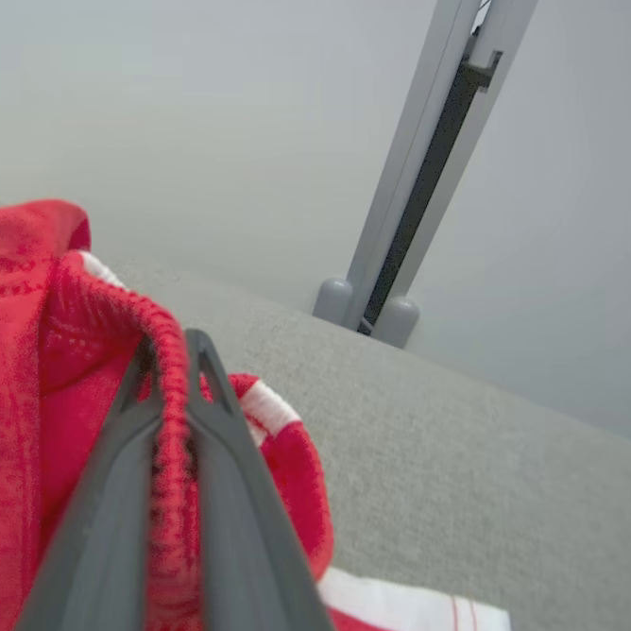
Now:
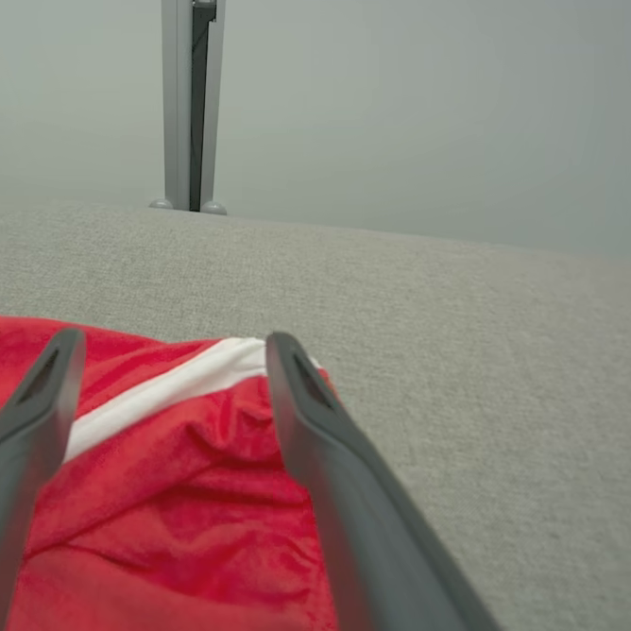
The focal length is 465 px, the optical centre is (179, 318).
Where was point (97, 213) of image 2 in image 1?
[304, 354]
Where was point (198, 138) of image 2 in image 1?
[411, 223]
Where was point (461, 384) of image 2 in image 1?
out of view
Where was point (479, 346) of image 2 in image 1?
out of view
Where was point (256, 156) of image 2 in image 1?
[481, 262]
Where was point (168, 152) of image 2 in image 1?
[367, 232]
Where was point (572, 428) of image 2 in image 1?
out of view
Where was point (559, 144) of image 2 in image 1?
out of view
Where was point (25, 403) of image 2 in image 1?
on the gripper
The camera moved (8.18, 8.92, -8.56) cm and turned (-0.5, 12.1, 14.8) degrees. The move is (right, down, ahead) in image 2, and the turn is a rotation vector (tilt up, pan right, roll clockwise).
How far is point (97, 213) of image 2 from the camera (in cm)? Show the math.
Same point in image 1: (304, 354)
Lens distortion: small
Without the rotation = (304, 354) rotated by (0.5, -12.1, -14.8) degrees = (208, 329)
Parallax in y = 329 - 213 = 116 px
Pixels from centre = 329 - 318 = 11 px
Depth = (focal length * move down - pixels from centre * move ahead) / parallax = (465 * 8.92 - 11 * (-8.56)) / 116 = (4147.8 - (-94.16)) / 116 = 4241.96 / 116 = 36.6 cm
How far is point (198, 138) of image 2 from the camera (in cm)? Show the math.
Same point in image 1: (411, 223)
Lens distortion: small
Without the rotation = (411, 223) rotated by (0.5, -12.1, -14.8) degrees = (271, 185)
Parallax in x = 271 - 198 = 73 px
Pixels from centre = 271 - 179 = 92 px
Depth = (focal length * move right - pixels from centre * move ahead) / parallax = (465 * 8.18 - 92 * (-8.56)) / 73 = (3803.7 - (-787.52)) / 73 = 4591.22 / 73 = 62.9 cm
